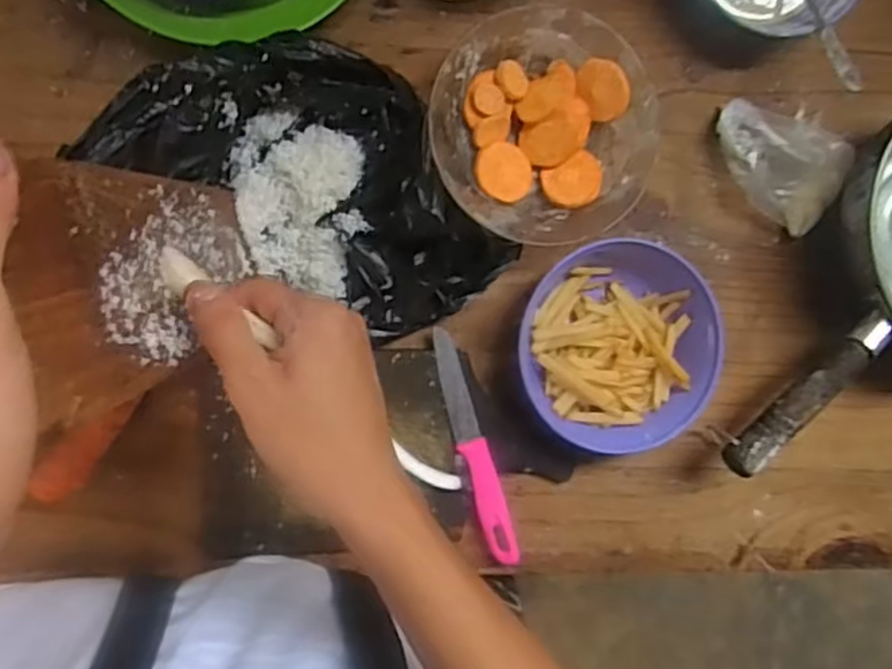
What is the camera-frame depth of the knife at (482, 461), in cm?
55.2
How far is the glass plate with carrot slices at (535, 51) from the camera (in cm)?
55.4
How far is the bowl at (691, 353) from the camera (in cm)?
56.6
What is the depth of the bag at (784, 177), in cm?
59.8
